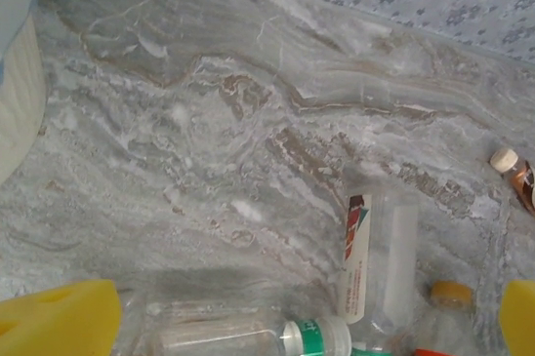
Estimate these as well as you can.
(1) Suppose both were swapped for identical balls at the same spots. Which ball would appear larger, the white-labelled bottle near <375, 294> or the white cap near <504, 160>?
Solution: the white-labelled bottle
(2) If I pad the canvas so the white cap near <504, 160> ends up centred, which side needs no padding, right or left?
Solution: left
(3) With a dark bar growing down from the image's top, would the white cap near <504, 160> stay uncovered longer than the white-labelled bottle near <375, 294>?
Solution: no
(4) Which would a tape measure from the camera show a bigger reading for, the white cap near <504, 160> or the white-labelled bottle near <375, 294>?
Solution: the white cap
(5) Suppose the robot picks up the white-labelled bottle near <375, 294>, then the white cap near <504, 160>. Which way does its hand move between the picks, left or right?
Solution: right
